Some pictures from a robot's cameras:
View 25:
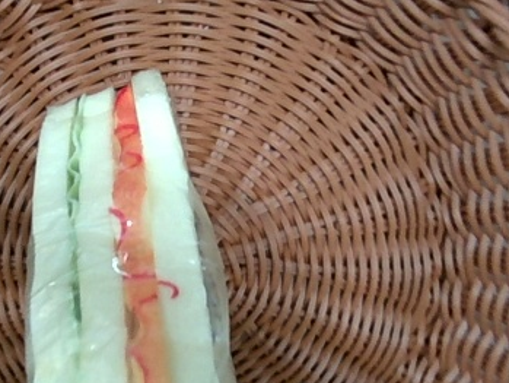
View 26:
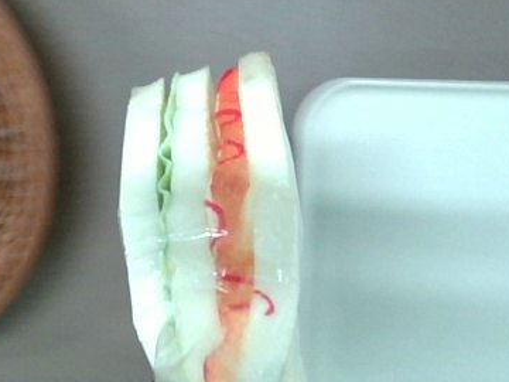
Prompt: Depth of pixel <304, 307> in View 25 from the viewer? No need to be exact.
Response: 9 inches

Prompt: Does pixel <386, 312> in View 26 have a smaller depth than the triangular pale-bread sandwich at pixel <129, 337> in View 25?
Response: no

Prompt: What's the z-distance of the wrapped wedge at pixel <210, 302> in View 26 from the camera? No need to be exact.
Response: 5 inches

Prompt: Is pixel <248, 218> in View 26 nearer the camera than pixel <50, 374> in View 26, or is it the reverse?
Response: pixel <248, 218> in View 26

